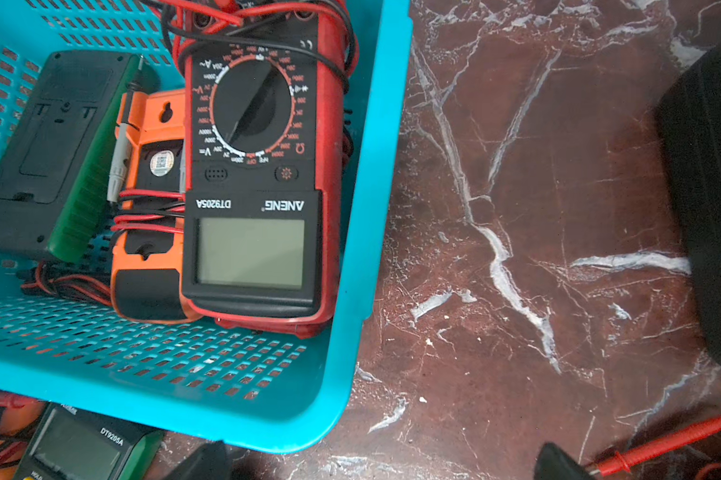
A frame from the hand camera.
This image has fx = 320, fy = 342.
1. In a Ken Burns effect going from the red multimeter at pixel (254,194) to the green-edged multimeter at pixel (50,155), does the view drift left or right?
Left
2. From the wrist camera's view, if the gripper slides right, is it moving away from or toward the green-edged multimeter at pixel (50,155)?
Away from
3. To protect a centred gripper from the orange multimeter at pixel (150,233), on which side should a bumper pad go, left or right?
Left
